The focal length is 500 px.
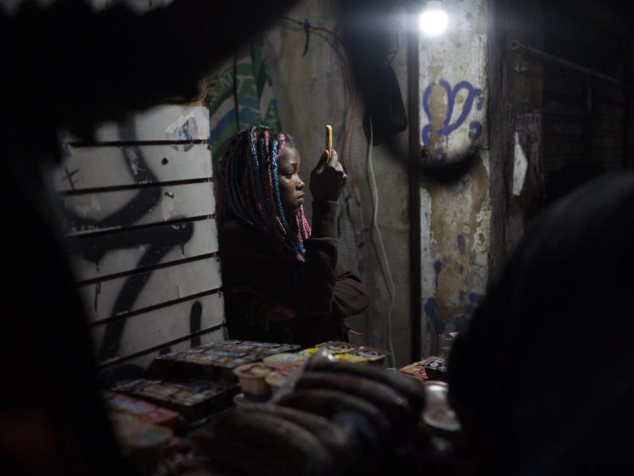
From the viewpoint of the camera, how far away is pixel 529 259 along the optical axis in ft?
3.93

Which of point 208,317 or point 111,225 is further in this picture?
point 208,317

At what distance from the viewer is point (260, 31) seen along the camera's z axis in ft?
16.5

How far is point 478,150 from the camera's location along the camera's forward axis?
427 centimetres

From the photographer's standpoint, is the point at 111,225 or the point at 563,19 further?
the point at 563,19

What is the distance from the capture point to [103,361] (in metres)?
2.26

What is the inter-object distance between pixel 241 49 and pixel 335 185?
101 inches

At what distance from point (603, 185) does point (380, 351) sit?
4.13 ft

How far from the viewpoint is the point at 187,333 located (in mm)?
2610

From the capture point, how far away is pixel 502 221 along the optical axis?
4.58m

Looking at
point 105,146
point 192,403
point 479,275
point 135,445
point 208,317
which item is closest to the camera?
point 135,445

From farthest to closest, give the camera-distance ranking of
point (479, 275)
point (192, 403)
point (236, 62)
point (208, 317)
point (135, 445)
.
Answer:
point (236, 62) → point (479, 275) → point (208, 317) → point (192, 403) → point (135, 445)

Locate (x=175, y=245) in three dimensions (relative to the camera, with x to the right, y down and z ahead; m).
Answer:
(-0.72, 0.04, 2.56)

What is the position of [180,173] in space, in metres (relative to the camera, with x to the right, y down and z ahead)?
(-0.70, -0.33, 2.56)

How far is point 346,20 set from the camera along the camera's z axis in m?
4.87

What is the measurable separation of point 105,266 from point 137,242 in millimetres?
193

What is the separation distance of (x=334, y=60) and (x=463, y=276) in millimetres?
2438

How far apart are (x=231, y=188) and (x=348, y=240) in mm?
1916

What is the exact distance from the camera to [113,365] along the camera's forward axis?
2299 mm

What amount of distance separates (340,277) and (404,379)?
2283 millimetres

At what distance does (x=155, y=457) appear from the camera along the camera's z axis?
1388 millimetres

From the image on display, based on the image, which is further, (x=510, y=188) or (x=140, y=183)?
(x=510, y=188)

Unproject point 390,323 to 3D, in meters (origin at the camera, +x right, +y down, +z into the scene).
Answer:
(0.73, 0.86, 5.00)
